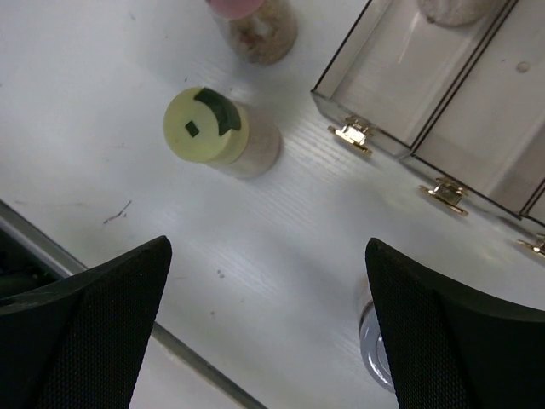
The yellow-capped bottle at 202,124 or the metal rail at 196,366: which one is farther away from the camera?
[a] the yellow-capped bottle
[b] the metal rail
b
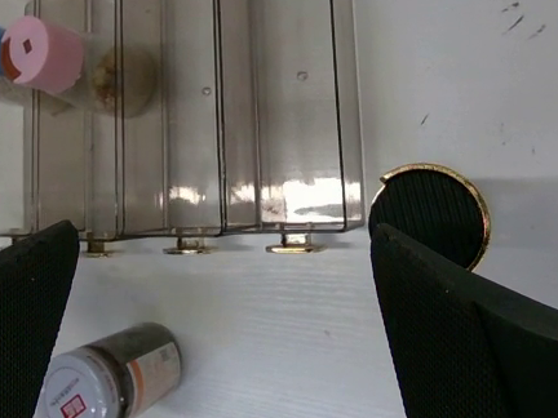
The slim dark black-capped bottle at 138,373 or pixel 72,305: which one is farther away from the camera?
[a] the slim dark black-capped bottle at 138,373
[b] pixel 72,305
b
